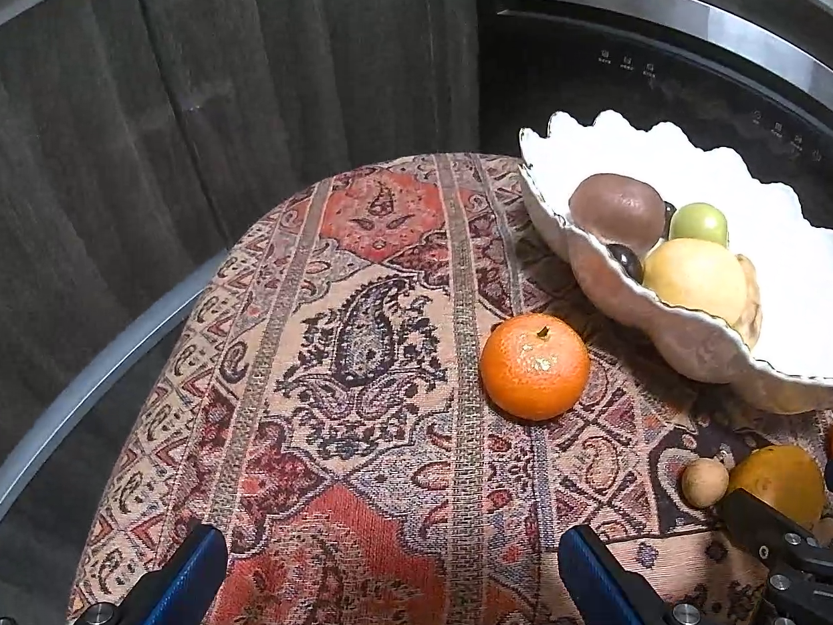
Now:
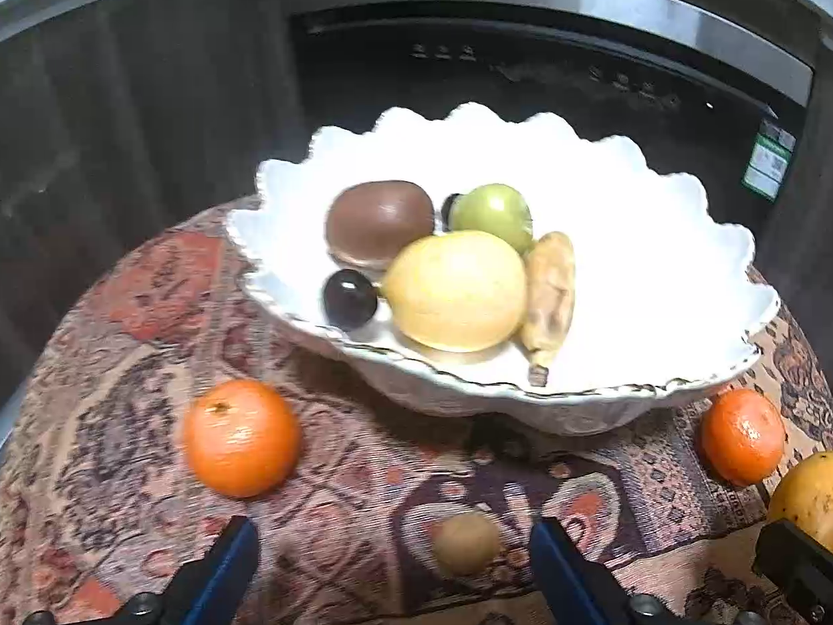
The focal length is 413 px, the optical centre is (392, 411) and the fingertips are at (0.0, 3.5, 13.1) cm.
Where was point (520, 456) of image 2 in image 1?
[725, 426]
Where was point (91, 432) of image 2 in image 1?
[327, 337]
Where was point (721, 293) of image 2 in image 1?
out of view
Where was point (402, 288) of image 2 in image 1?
[668, 271]
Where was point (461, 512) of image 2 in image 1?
[697, 459]
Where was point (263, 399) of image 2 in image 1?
[571, 334]
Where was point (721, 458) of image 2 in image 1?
out of view
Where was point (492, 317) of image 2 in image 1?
[730, 312]
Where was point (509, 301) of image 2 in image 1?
[737, 304]
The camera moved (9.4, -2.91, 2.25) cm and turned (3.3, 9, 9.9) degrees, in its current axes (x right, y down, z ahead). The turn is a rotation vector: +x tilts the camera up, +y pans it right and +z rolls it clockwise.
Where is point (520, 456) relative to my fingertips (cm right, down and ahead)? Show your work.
Same point in image 1: (725, 426)
Lens distortion: too large to triangulate
Depth by eye ≈ 16.7 cm
Right of the camera ≈ 5.4 cm
Down from the camera ≈ 1.9 cm
Offset = (right, down, depth) - fingertips = (5.4, 1.9, 16.7) - (0.0, 3.5, 13.1) = (5.4, -1.6, 3.6) cm
Between the fingers? no
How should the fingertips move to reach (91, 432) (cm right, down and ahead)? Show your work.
Same point in image 1: (327, 337)
Lens distortion: too large to triangulate
Depth by eye ≈ 18.4 cm
Right of the camera ≈ -16.7 cm
Down from the camera ≈ 1.1 cm
Offset = (right, down, depth) - fingertips = (-16.7, 1.1, 18.4) - (0.0, 3.5, 13.1) = (-16.7, -2.4, 5.3) cm
Between the fingers? no
